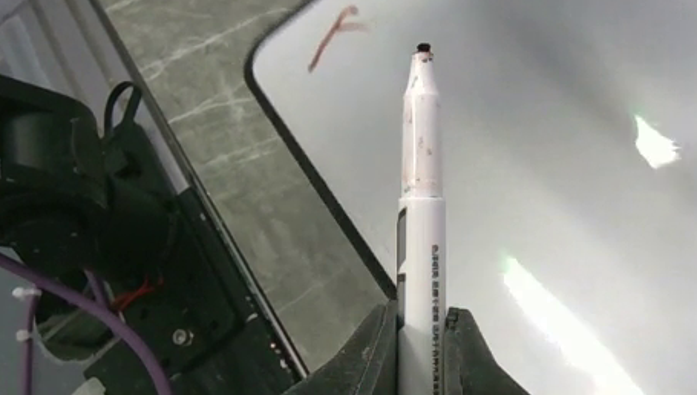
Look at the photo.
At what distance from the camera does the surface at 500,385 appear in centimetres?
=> 9.4
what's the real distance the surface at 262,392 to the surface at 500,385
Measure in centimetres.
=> 34.3
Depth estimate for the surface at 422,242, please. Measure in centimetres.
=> 13.2
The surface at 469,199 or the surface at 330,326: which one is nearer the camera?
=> surface at 469,199
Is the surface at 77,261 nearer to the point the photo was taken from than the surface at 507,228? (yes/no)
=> no
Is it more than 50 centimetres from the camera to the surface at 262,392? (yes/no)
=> no
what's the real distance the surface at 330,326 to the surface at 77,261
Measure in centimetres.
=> 15.0
